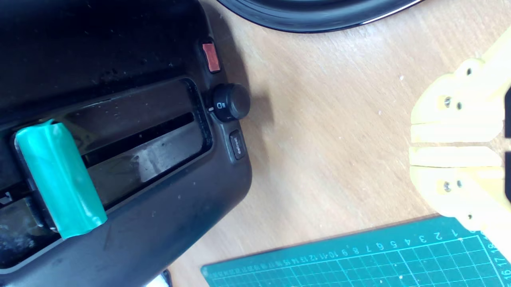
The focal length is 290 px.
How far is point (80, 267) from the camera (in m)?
0.173
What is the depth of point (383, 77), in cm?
26.5
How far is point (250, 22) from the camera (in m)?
0.319
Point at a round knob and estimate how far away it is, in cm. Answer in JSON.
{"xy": [231, 97], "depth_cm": 27.3}
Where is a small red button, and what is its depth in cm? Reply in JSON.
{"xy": [208, 46], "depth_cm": 28.1}
